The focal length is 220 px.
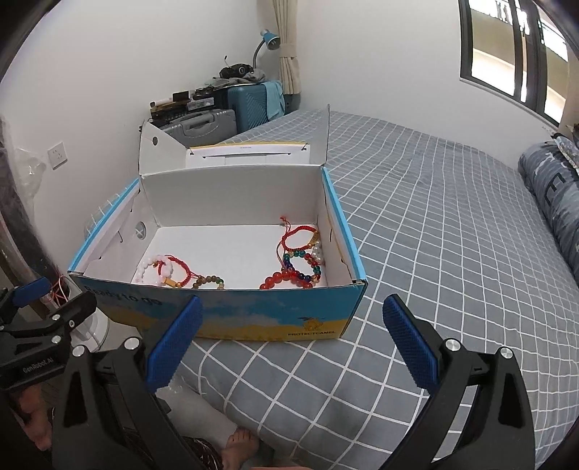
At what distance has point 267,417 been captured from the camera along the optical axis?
17.6 cm

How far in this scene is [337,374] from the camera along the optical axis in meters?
0.208

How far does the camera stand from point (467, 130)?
827mm

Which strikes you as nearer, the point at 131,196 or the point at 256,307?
the point at 256,307

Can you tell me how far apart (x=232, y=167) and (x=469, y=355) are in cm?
36.3

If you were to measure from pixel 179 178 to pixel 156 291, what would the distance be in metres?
0.238

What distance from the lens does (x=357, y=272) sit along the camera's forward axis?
188mm

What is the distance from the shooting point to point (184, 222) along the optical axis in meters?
0.400

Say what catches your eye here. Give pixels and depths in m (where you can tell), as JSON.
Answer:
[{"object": "open blue-and-white cardboard box", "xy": [268, 318], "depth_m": 0.204}, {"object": "red bead bracelet", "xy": [288, 280]}, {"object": "brown bead bracelet", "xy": [208, 279]}, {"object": "multicolour bead bracelet", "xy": [302, 262]}, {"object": "grey checked bed", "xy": [434, 235], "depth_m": 0.409}, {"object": "pink bead bracelet", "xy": [155, 263]}]

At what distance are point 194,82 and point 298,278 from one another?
1.203 metres

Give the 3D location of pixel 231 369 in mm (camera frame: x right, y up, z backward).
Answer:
(-73, -154, -214)

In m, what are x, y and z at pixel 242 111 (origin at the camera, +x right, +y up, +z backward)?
(-0.272, 0.643, -1.003)

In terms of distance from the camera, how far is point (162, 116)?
30.55 inches

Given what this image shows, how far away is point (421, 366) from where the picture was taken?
0.210ft

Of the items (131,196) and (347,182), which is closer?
(131,196)

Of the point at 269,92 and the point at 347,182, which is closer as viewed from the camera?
the point at 347,182

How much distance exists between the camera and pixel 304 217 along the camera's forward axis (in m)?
0.407

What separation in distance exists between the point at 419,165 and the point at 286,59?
0.981m
